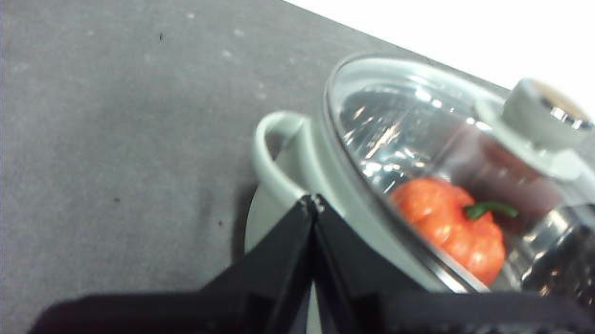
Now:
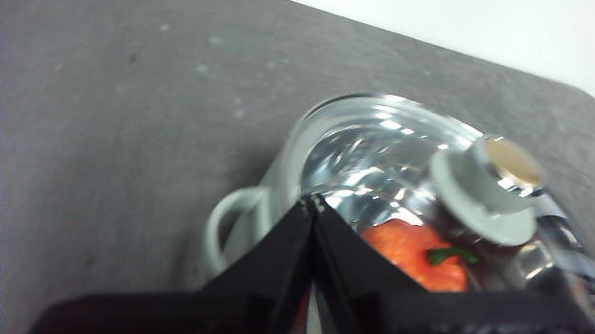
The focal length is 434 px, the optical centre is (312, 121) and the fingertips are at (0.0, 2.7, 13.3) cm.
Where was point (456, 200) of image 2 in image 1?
[506, 136]
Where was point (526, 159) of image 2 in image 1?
[570, 99]
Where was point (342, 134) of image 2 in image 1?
[368, 106]
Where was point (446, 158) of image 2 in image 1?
[489, 105]
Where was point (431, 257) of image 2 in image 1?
[469, 211]
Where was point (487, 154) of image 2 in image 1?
[535, 89]
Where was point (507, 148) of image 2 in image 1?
[551, 88]
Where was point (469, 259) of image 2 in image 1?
[509, 212]
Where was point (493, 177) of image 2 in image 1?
[546, 107]
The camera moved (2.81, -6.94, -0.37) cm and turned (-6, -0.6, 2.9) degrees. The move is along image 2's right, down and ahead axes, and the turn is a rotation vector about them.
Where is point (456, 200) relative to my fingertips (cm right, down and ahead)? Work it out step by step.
In image 1: (506, 136)
Lens distortion: small
With the camera's turn undone = (506, 136) rotated by (6, 0.6, -2.9) degrees = (511, 80)
Parallax in y = 80 - 200 = -120 px
Pixels from centre = 80 - 121 = -41 px
Depth = (focal length * move down - pixels from centre * move ahead) / parallax = (434 * (-6.94) - (-41) * (-0.37)) / (-120) = (-3011.96 - 15.17) / (-120) = -3027.13 / (-120) = 25.2 cm
Right of the camera = (x - centre x) * depth / focal length = (456 - 312) * 25.2 / 434 = 8.4 cm
Down from the camera = (y - centre y) * depth / focal length = (200 - 121) * 25.2 / 434 = 4.6 cm
Offset = (right, down, depth) - fingertips = (8.4, 4.6, 25.2) - (0.0, 2.7, 13.3) = (8.4, 1.9, 11.9) cm
Is that point where the fingertips would close? no
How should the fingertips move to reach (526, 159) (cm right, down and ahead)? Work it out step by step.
In image 1: (570, 99)
Lens distortion: small
With the camera's turn undone = (570, 99) rotated by (6, 0.6, -2.9) degrees = (577, 39)
Parallax in y = 39 - 159 = -120 px
Pixels from centre = 39 - 121 = -82 px
Depth = (focal length * move down - pixels from centre * move ahead) / parallax = (434 * (-6.94) - (-82) * (-0.37)) / (-120) = (-3011.96 - 30.34) / (-120) = -3042.3 / (-120) = 25.4 cm
Right of the camera = (x - centre x) * depth / focal length = (526 - 312) * 25.4 / 434 = 12.5 cm
Down from the camera = (y - centre y) * depth / focal length = (159 - 121) * 25.4 / 434 = 2.2 cm
Offset = (right, down, depth) - fingertips = (12.5, 2.2, 25.4) - (0.0, 2.7, 13.3) = (12.5, -0.5, 12.1) cm
Is that point where the fingertips would close? no
